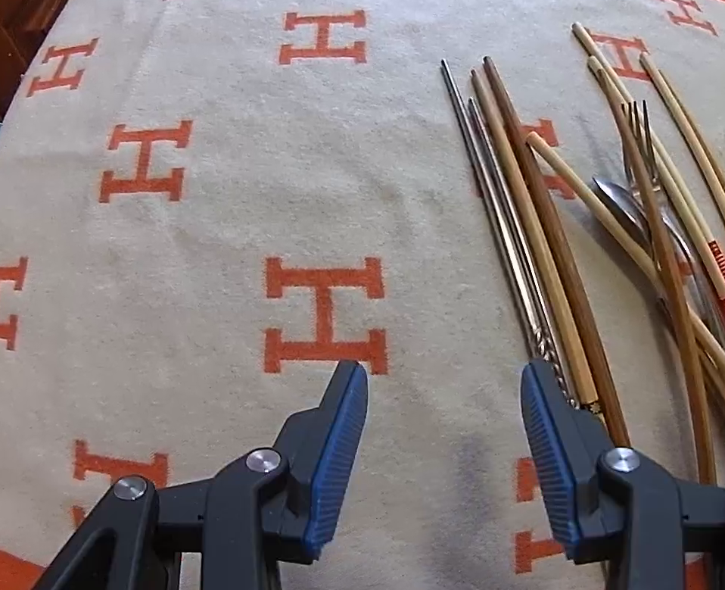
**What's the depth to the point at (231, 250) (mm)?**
183

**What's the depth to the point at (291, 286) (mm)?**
178

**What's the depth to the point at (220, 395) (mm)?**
166

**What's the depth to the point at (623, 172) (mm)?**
190

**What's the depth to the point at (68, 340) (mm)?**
173

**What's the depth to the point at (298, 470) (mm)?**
84

